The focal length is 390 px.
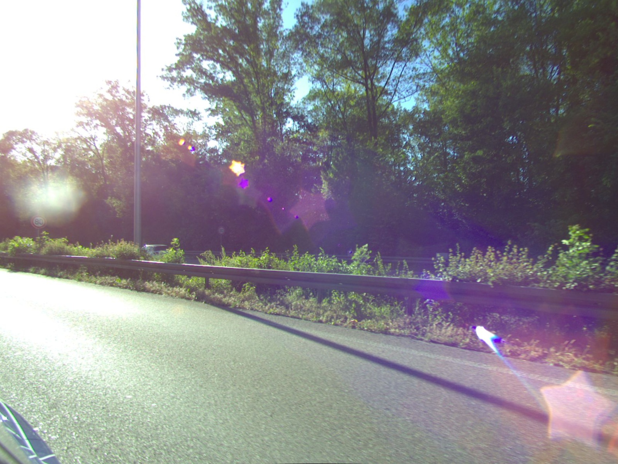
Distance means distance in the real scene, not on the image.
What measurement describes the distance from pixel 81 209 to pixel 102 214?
393 centimetres

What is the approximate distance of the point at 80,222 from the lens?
54.8 metres

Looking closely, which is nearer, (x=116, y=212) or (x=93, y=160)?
(x=116, y=212)

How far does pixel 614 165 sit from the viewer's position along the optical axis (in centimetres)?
1661

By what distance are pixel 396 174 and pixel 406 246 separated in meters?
5.85

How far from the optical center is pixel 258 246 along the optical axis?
3452 centimetres

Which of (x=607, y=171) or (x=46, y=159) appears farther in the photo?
(x=46, y=159)

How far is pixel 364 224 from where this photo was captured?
29.2m

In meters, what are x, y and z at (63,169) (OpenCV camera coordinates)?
(-49.47, -12.24, 79.54)

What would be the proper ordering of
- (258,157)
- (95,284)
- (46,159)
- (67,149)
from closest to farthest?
1. (95,284)
2. (258,157)
3. (67,149)
4. (46,159)

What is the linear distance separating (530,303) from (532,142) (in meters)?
18.7

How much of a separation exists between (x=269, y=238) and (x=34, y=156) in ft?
221

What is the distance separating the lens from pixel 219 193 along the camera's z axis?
36.0 meters

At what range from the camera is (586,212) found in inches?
736

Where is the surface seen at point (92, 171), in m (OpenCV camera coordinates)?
(-39.43, -10.83, 71.81)

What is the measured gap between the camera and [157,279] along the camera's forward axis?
13.5 meters

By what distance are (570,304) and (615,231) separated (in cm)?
1747

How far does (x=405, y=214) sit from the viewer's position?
1001 inches

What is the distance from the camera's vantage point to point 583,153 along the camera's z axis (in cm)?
1820

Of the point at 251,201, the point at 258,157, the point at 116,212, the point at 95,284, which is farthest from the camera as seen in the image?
the point at 116,212

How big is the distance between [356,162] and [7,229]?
7442 centimetres

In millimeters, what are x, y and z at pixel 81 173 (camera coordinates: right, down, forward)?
(-42227, -10530, 73182)

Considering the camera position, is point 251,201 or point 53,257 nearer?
point 53,257
